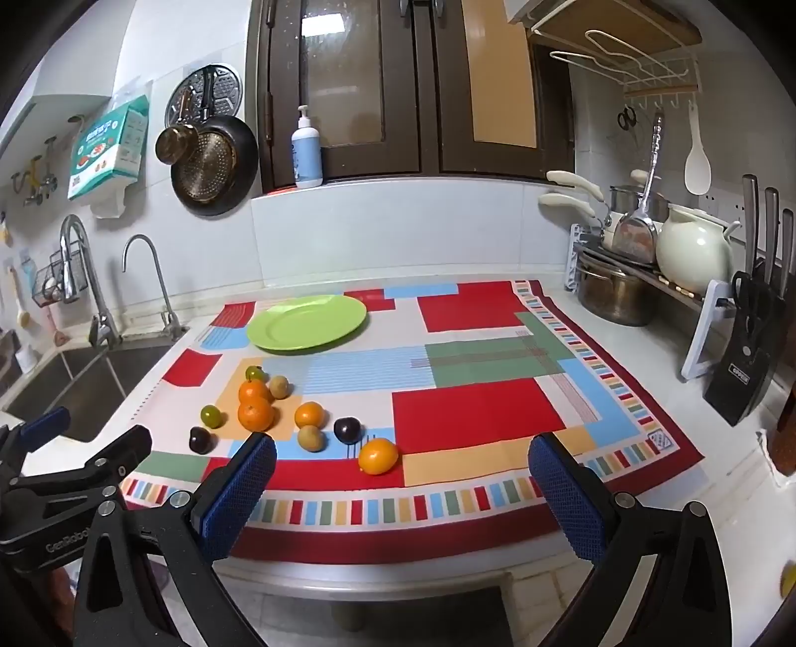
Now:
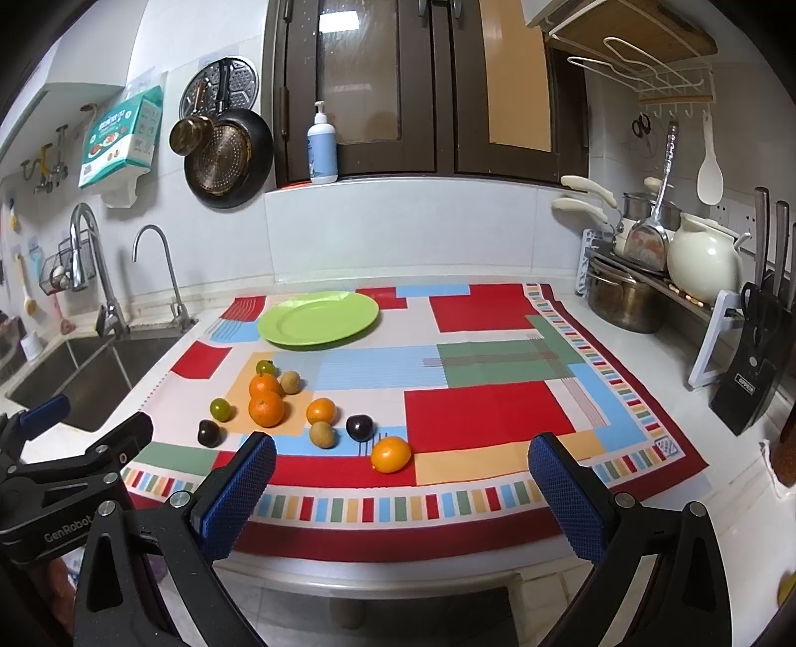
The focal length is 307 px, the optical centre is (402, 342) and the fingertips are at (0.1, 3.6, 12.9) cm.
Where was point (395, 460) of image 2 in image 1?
[382, 462]
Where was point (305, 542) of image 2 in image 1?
[295, 545]
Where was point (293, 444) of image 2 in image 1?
[282, 449]
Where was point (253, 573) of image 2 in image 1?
[249, 577]
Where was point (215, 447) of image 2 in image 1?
[206, 454]
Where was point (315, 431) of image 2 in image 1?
[303, 435]
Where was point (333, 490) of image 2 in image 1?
[321, 493]
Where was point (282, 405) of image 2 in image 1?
[271, 410]
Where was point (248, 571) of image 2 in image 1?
[244, 575]
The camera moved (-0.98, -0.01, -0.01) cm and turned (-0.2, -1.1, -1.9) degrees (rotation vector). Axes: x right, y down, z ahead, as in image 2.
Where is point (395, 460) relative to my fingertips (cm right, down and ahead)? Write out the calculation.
Match in image 1: (382, 462)
Lens distortion: too large to triangulate
Depth by eye ≈ 25.3 cm
Right of the camera ≈ -0.6 cm
Down from the camera ≈ 10.3 cm
Offset = (right, down, depth) − fingertips = (-0.6, 10.3, 25.3) − (0.1, 3.6, 12.9) = (-0.7, 6.7, 12.4) cm
Between the fingers? no
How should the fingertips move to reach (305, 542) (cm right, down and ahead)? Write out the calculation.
Match in image 1: (295, 545)
Lens distortion: too large to triangulate
Depth by eye ≈ 19.5 cm
Right of the camera ≈ -7.7 cm
Down from the camera ≈ 15.7 cm
Offset = (right, down, depth) − fingertips = (-7.7, 15.7, 19.5) − (0.1, 3.6, 12.9) = (-7.8, 12.1, 6.6) cm
Between the fingers? no
